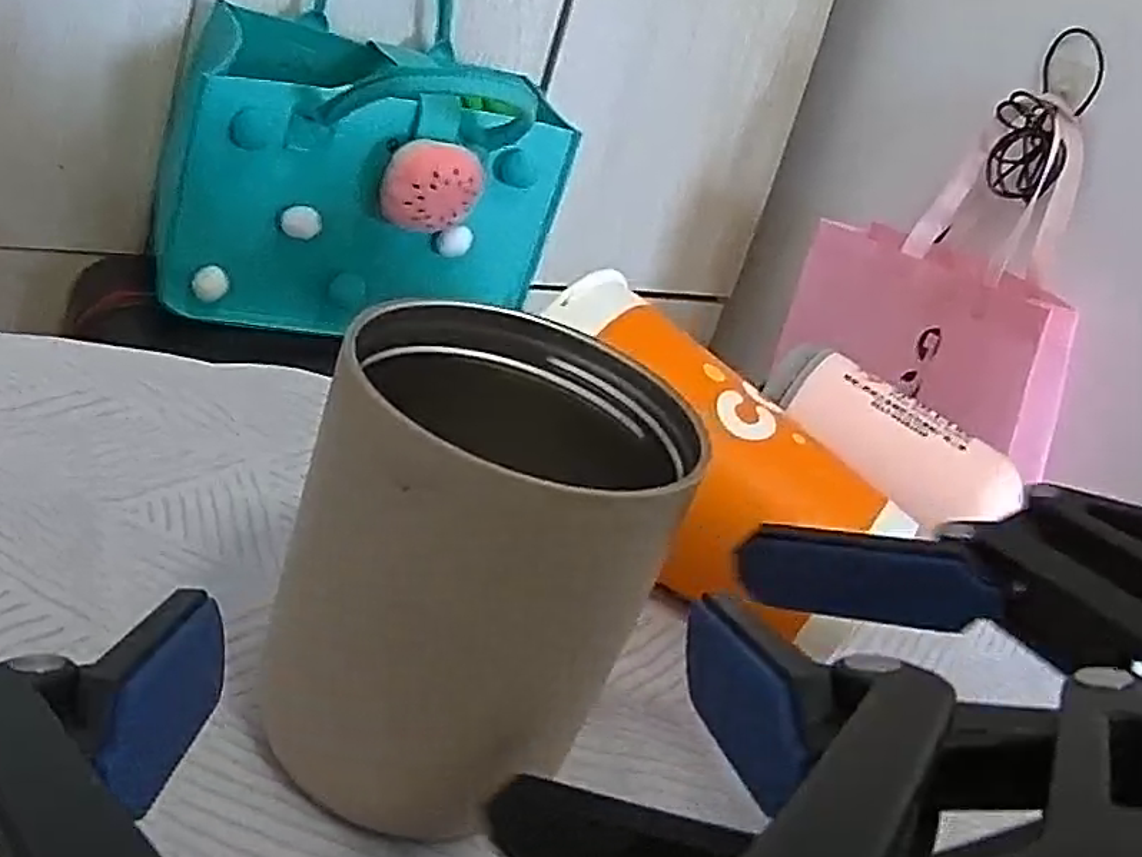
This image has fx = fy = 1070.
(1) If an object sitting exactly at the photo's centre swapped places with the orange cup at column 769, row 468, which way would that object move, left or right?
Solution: right
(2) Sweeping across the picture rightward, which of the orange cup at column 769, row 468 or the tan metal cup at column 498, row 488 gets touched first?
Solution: the tan metal cup
